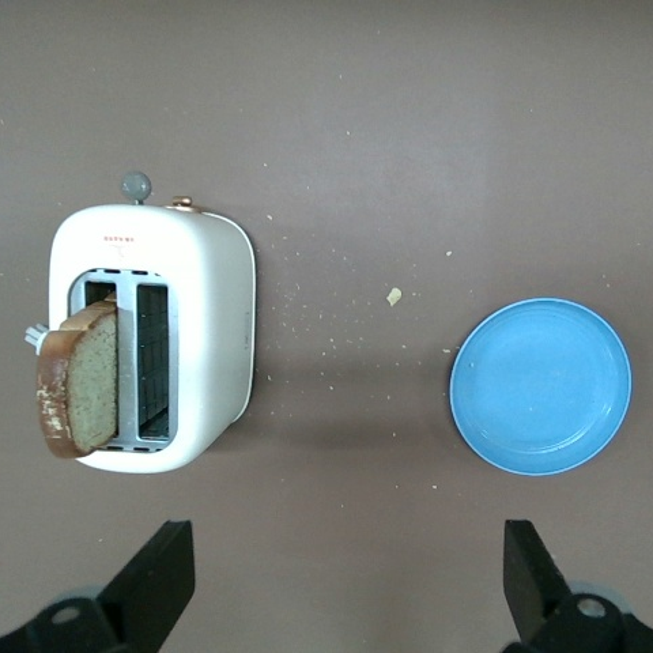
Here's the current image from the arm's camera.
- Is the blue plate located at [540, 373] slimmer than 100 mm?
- no
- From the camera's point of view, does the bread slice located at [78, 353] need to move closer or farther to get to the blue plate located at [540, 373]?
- farther
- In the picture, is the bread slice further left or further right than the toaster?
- left
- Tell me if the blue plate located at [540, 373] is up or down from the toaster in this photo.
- down
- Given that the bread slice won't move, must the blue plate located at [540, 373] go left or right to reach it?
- left
